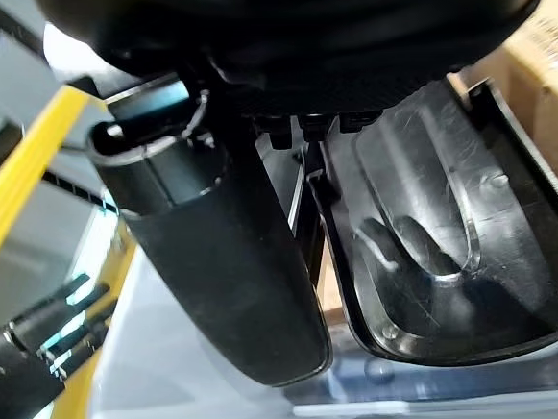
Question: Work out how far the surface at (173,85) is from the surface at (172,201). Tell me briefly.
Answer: Roughly 2.5 centimetres.

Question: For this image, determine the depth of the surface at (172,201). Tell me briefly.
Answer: Maybe 6.2 centimetres.

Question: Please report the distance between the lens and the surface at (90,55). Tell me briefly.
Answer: 6.4 centimetres or so.

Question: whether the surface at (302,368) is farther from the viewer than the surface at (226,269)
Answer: Yes.

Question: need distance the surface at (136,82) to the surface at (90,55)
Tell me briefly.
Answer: About 1.1 centimetres.

